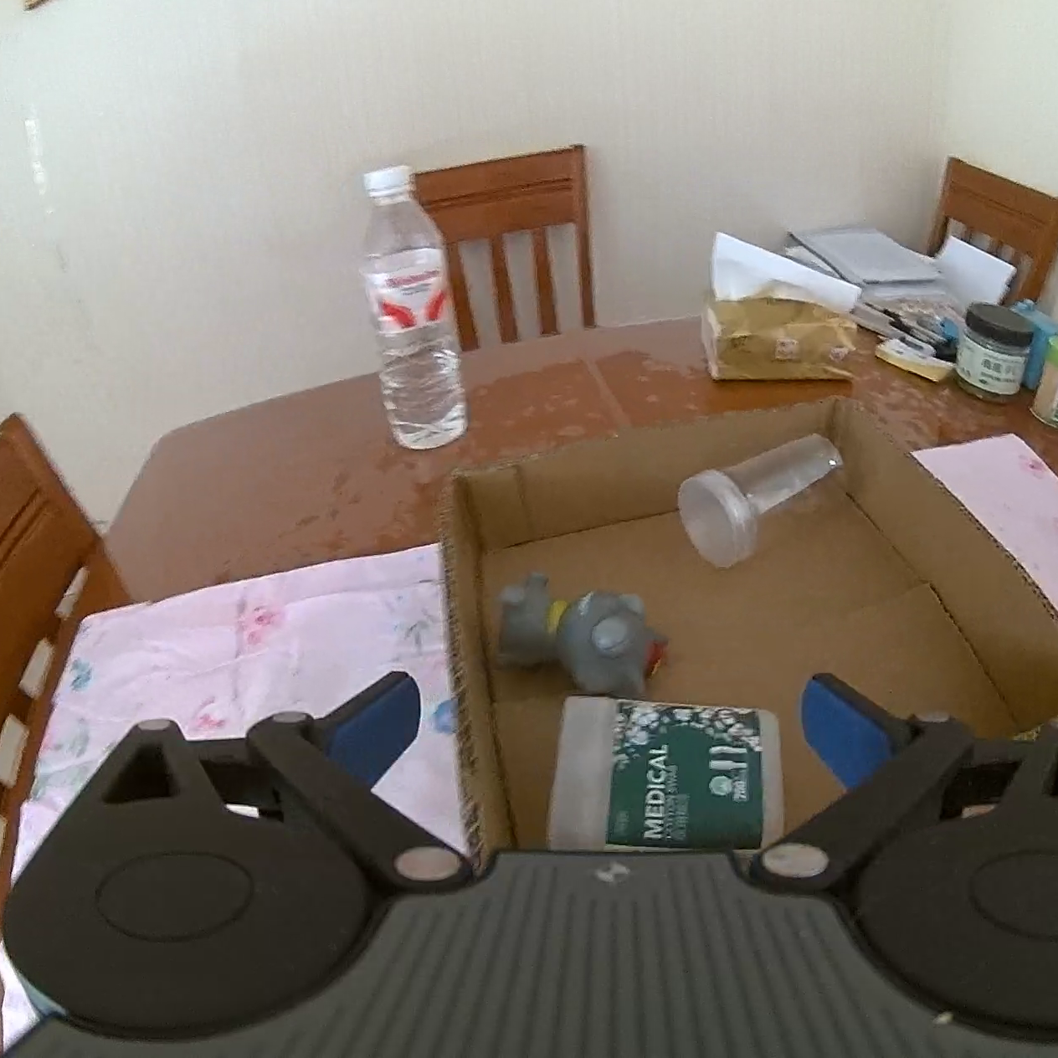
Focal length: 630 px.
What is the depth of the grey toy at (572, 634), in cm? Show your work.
Actual size ≈ 7.4 cm
Edges: (501, 618), (663, 656)
Size in the image = √((663 − 501)² + (656 − 618)²) = 166 px
Depth = focal length × actual size / size in the image = 630 × 7.4 / 166 = 28.1 cm
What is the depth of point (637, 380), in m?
0.54
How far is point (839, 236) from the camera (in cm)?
121.8
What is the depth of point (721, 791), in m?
0.20
